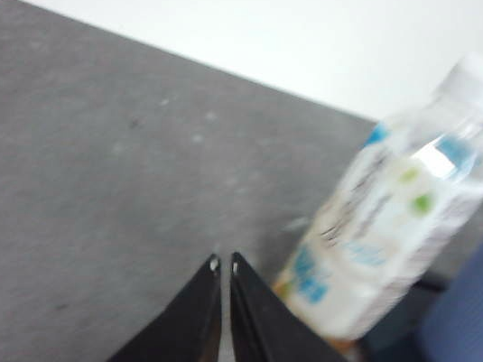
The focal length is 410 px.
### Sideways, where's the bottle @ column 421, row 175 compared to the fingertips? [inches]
right 3.5

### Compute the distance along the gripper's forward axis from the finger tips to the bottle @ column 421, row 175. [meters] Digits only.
0.074

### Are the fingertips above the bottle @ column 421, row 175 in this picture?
no

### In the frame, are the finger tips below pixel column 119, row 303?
no

